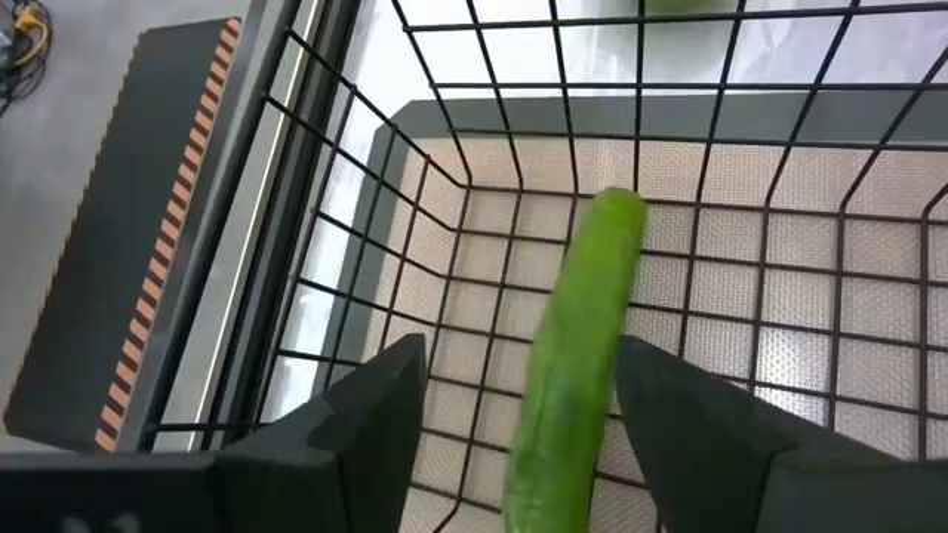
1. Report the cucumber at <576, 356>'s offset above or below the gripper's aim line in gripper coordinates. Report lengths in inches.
For the arm to point straight at the cucumber at <576, 356>, its up/down shift in the end effector's frame is 1.5 inches down.
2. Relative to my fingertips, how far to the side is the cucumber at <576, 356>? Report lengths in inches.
1.1 inches right to line up with the cucumber at <576, 356>.
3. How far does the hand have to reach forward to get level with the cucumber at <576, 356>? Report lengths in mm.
63 millimetres along the approach axis.
